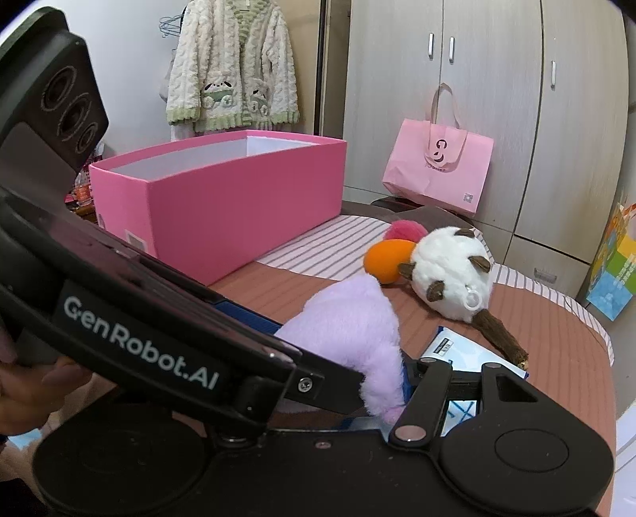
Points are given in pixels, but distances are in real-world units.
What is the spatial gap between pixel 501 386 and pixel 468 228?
0.487m

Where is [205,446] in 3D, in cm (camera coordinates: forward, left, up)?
(5.3, 2.5, -3.5)

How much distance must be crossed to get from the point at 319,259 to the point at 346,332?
0.686 ft

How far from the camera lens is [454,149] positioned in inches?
30.26

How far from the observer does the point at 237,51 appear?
83.2cm

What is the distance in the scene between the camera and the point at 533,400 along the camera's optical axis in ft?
0.211

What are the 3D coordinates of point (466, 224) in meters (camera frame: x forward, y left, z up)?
(0.504, -0.271, 0.108)

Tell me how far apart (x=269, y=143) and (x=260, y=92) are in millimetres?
797

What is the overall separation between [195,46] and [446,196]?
99.6 centimetres

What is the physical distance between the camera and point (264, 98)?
1.030 meters

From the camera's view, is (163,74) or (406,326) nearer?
(406,326)

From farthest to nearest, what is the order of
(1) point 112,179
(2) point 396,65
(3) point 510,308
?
(2) point 396,65
(3) point 510,308
(1) point 112,179

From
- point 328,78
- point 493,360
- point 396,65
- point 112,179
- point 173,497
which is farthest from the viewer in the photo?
point 328,78

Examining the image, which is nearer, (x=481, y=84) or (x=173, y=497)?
(x=173, y=497)

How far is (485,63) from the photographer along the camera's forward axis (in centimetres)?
64.1

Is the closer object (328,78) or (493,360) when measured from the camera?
(493,360)

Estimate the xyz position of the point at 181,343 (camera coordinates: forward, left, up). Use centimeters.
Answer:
(5.4, 2.8, -1.2)

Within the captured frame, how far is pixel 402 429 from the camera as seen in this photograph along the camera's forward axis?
5.6 cm

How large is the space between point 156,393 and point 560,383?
27.3 centimetres

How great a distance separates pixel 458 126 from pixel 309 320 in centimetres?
97.3

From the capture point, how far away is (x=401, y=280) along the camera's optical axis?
0.952ft

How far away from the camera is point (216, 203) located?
23.0 cm

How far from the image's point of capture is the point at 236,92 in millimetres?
909
